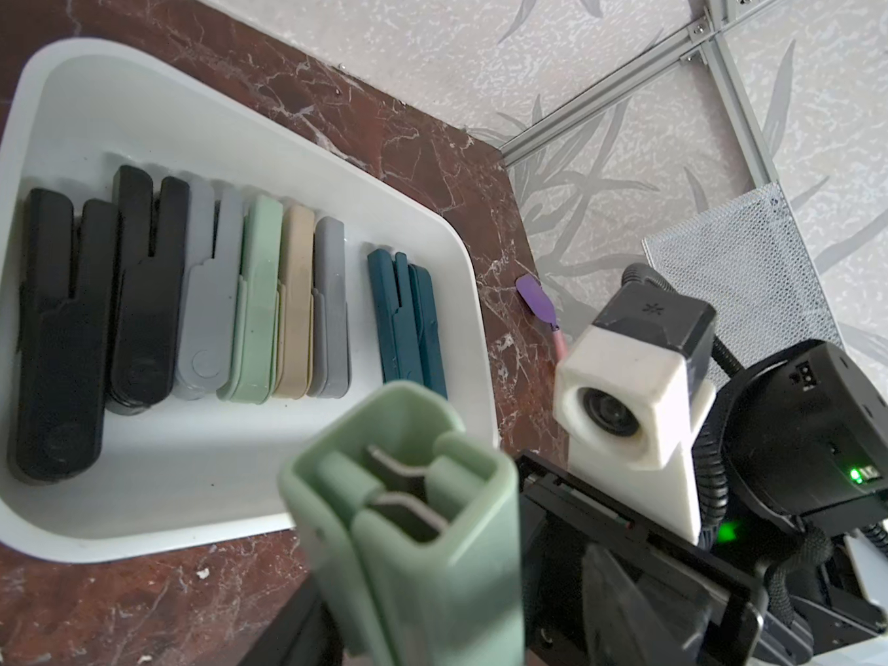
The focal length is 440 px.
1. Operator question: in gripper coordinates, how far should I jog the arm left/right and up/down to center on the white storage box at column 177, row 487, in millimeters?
left 173 and down 115
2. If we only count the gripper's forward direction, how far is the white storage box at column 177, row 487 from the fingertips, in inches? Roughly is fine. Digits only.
5
